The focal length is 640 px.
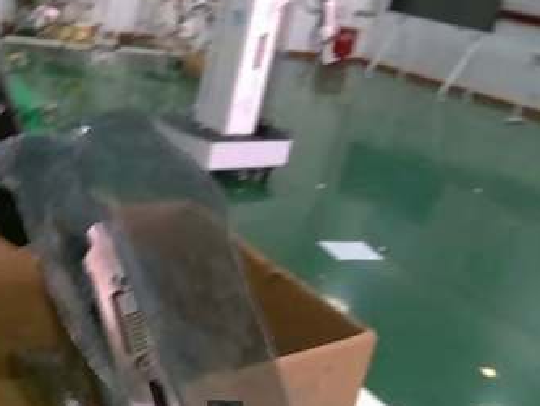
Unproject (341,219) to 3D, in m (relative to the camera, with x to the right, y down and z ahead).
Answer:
(0.360, 0.081, 3.327)

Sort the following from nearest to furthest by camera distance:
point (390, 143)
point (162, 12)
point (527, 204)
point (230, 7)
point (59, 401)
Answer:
point (59, 401), point (230, 7), point (527, 204), point (390, 143), point (162, 12)

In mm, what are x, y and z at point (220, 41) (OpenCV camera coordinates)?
(-251, -816, 3176)

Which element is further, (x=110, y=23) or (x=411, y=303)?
(x=110, y=23)

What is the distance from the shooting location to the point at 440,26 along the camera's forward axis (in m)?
7.63

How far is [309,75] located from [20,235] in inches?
282.97

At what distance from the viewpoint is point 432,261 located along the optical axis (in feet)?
10.09

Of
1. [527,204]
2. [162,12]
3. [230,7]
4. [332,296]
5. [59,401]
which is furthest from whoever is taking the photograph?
[162,12]

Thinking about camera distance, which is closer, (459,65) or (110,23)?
(110,23)

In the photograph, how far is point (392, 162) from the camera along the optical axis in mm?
4732

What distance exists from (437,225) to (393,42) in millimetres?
4881

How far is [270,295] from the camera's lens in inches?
20.52

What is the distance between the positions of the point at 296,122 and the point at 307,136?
434 mm

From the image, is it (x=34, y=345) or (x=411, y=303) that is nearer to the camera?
(x=34, y=345)

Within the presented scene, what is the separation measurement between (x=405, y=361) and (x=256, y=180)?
163.2 centimetres

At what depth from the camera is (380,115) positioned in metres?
6.31

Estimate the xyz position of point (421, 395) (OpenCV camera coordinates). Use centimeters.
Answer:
(44.8, 57.8, 198.6)

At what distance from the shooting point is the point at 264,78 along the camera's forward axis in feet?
10.80

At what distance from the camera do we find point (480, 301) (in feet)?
9.09

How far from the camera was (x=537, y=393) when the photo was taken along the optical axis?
219.0 cm

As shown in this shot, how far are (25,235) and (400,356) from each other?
2.07 meters

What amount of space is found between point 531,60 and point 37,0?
5152mm

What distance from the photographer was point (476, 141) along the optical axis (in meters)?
6.10
